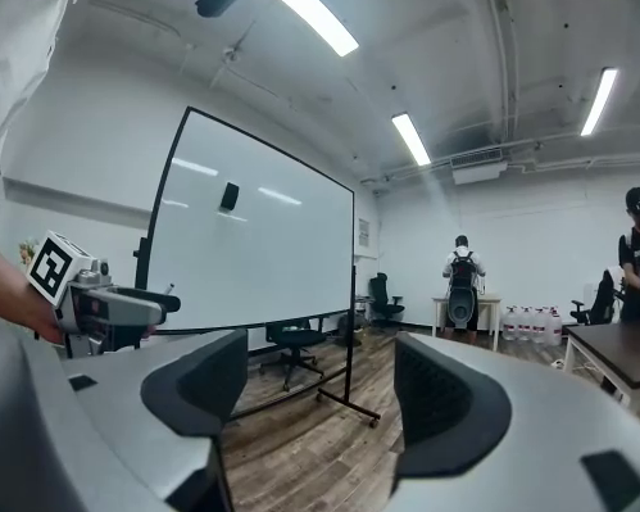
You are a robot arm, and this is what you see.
Check: pixel column 385, row 299 nearer than 10 m to camera? Yes or no? Yes
distance camera the office chair at column 294, row 343 Approximately 1.79 m
Which is the more distant of the backpack at column 462, row 284 and pixel column 285, row 244? The backpack at column 462, row 284
If I'm looking through this camera, how far away is pixel column 336, row 100? Approximately 2.27 m
Which would the camera see as farther away: pixel column 308, row 417 or pixel column 155, row 240? Pixel column 308, row 417
From the camera's point of view, which is nearer: pixel column 175, row 105 or pixel column 386, row 127? Pixel column 175, row 105
In three-dimensional space, how far apart are the office chair at column 294, row 343 and the backpack at column 462, row 284? Approximately 2.24 m
